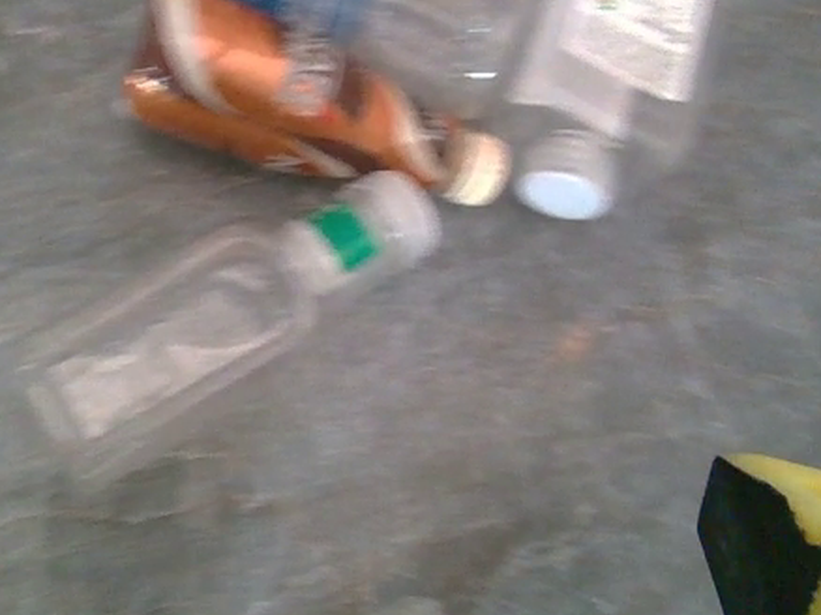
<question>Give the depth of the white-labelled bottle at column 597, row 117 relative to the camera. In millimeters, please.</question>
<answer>The white-labelled bottle at column 597, row 117 sits about 318 millimetres away.</answer>
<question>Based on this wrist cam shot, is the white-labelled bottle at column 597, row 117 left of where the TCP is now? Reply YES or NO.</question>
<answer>NO</answer>
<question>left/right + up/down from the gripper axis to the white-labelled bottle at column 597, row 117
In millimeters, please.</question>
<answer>You'd move 111 millimetres right and 26 millimetres down.</answer>
